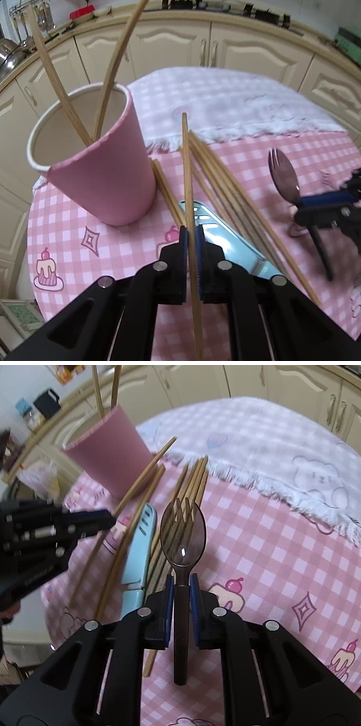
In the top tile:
**Question:** camera to the pink cup at x=101, y=172 distance pls
A rough figure will do.
**Answer:** Approximately 9 centimeters.

**Question:** camera to the single wooden chopstick at x=188, y=172 distance pls
A rough figure will do.
**Answer:** Approximately 16 centimeters.

**Question:** camera to the spot at pixel x=309, y=151 distance pls
A rough figure will do.
**Answer:** Approximately 21 centimeters.

**Question:** camera to the light blue utensil at x=225, y=238 distance pls
A rough figure will do.
**Answer:** Approximately 15 centimeters.

**Question:** camera to the spot at pixel x=176, y=187 distance pls
A rough figure will do.
**Answer:** Approximately 19 centimeters.

**Question:** camera to the pink checked tablecloth at x=79, y=224 distance pls
A rough figure will do.
**Answer:** Approximately 17 centimeters.

**Question:** Give the depth of the spork at x=282, y=175 relative to the camera. A rough figure will do.
**Answer:** Approximately 13 centimeters.

**Question:** Compare the depth of the white fringed cloth at x=245, y=109 and the spot at pixel x=89, y=159; which is closer to the camera?
**Answer:** The spot at pixel x=89, y=159.

